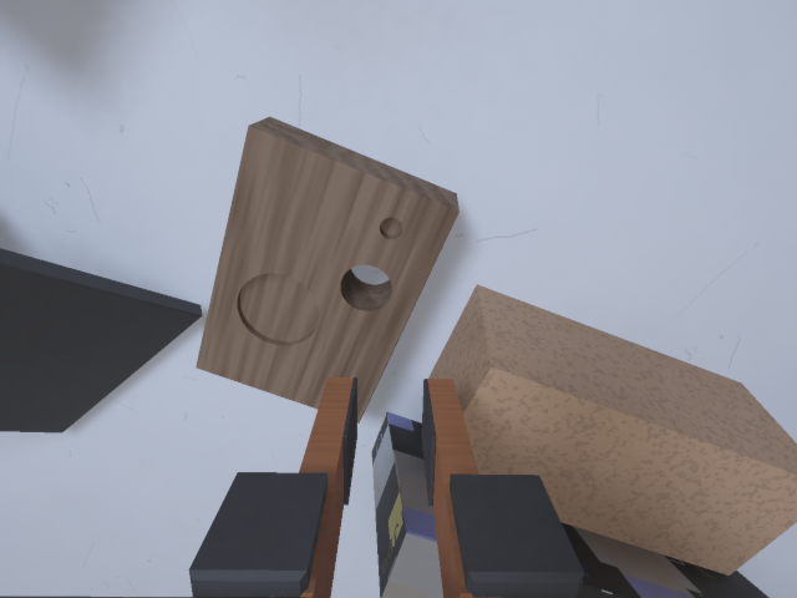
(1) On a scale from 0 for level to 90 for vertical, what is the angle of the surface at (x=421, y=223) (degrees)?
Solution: 0
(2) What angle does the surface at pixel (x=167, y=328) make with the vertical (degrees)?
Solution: 52
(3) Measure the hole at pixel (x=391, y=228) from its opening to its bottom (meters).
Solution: 0.005
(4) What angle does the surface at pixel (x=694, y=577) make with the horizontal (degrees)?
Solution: 66
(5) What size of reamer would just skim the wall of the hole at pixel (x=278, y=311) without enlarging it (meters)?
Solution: 0.033
